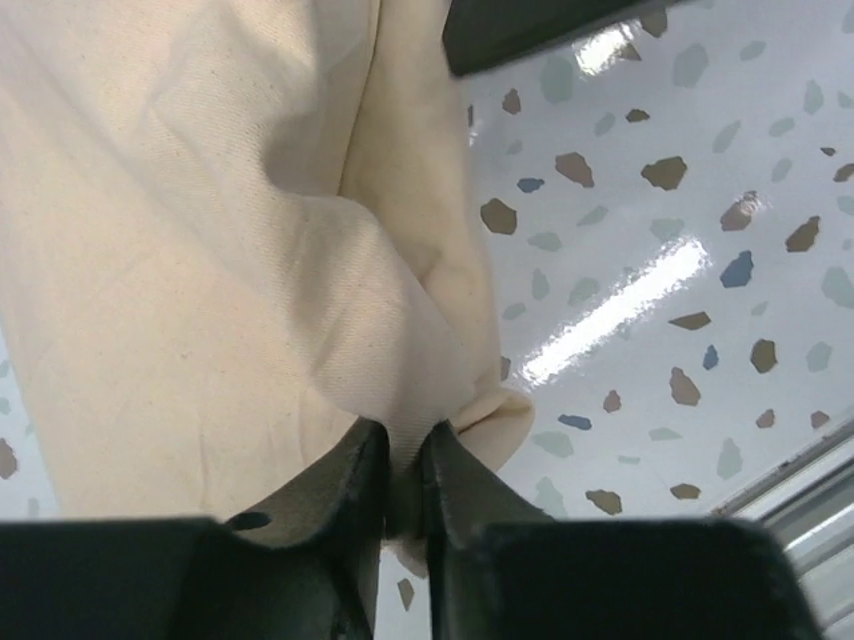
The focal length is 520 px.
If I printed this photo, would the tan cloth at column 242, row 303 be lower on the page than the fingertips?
No.

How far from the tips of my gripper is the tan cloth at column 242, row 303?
7.4cm.

